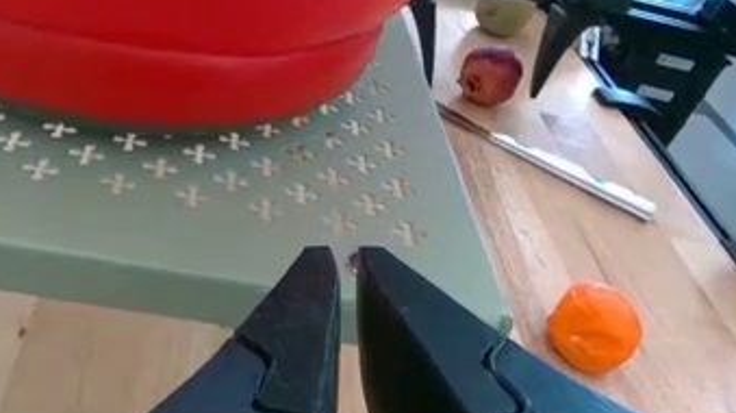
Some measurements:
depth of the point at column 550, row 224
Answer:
The depth is 47.3 cm.
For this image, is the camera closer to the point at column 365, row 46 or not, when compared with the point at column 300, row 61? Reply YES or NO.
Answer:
NO
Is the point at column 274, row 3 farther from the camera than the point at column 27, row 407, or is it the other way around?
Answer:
Probably the point at column 27, row 407.
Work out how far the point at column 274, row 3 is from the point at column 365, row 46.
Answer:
Just about 5.3 cm.
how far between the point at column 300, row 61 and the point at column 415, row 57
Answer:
About 9.3 cm apart.
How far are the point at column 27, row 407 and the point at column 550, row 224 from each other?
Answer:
I get 33.2 cm.
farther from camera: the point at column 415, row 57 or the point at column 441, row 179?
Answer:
The point at column 415, row 57 is deeper.
